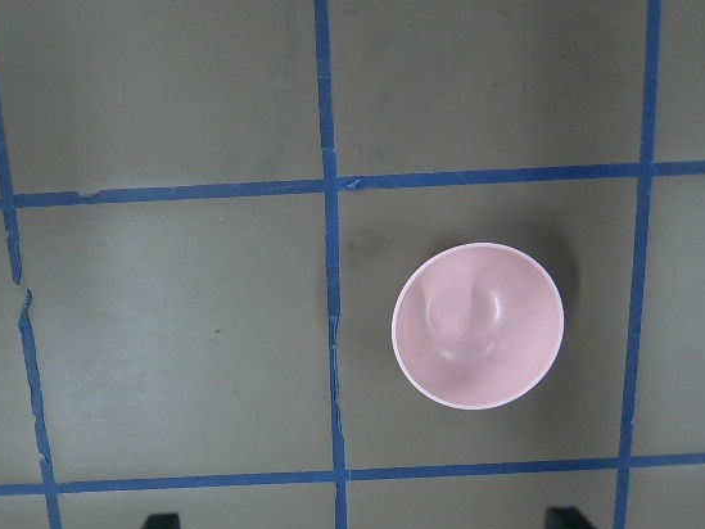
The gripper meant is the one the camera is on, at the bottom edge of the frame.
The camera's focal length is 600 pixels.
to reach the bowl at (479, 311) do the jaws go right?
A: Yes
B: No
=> A: Yes
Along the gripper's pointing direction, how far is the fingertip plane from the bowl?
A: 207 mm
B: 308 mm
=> B: 308 mm
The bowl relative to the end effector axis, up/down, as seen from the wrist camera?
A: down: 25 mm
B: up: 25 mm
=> B: up: 25 mm
